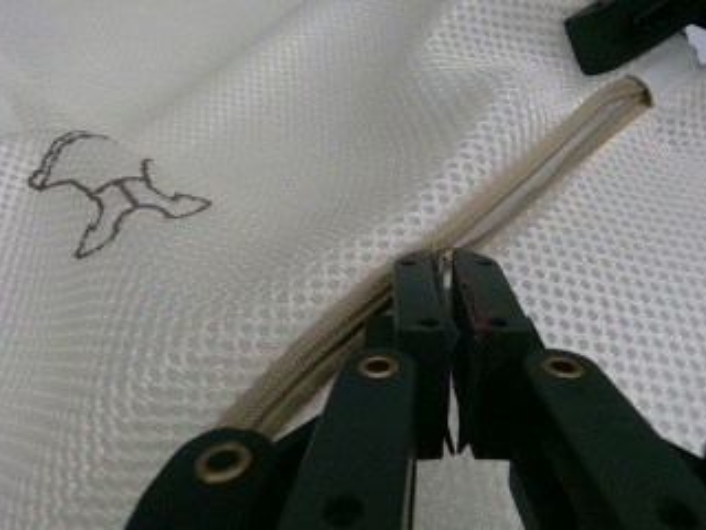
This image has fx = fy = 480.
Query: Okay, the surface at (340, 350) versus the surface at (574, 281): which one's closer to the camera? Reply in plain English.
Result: The surface at (340, 350) is closer.
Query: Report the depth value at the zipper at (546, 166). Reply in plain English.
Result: About 14.4cm.
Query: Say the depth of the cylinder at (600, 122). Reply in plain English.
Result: The camera can't see the cylinder from here.
